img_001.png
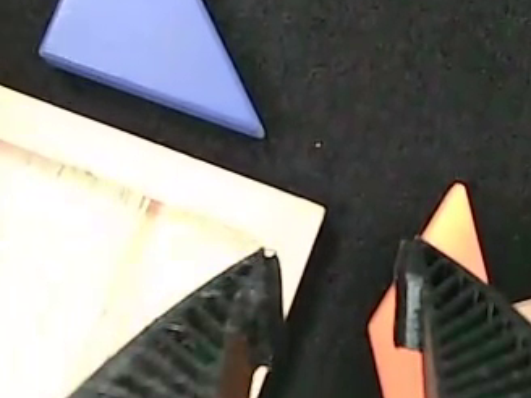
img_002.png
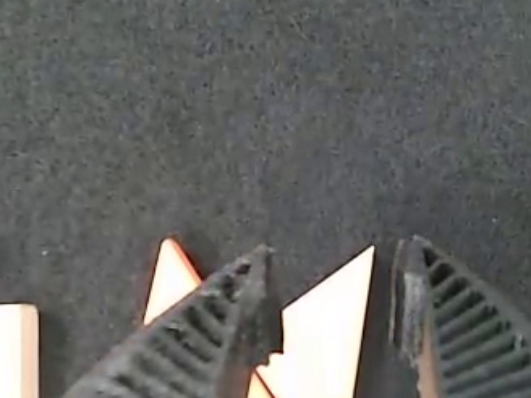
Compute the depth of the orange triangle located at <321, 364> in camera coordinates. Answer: ~15 cm.
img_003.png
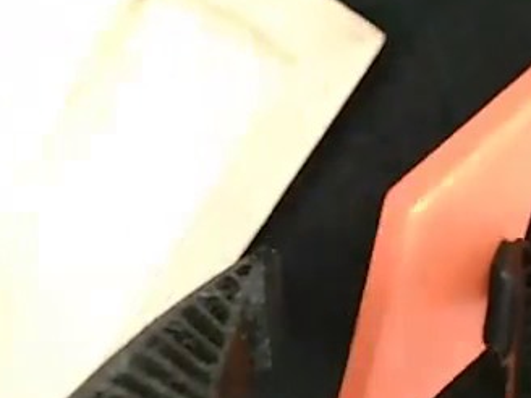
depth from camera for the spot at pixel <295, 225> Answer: ~12 cm.
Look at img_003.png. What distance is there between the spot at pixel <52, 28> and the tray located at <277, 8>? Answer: ~3 cm.
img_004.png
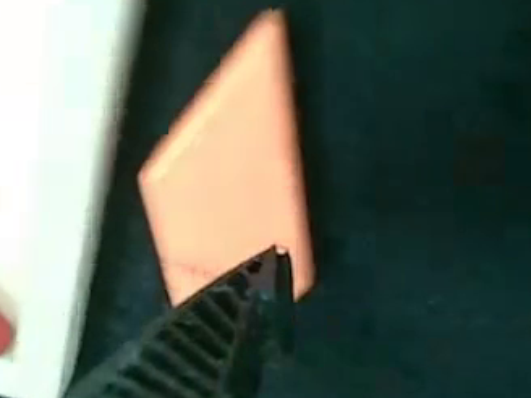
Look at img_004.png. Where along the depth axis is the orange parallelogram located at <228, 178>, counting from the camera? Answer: ~12 cm.
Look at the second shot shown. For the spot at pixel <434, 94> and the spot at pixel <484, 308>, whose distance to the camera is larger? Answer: The spot at pixel <434, 94>.
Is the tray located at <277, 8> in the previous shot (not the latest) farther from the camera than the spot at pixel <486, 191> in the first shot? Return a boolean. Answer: False
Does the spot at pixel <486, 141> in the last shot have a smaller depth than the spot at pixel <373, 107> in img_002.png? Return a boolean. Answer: True
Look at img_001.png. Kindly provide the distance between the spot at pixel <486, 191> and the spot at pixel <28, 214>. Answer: ~9 cm.
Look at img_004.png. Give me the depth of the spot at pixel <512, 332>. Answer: ~14 cm.
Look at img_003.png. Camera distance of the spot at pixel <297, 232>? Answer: ~12 cm.
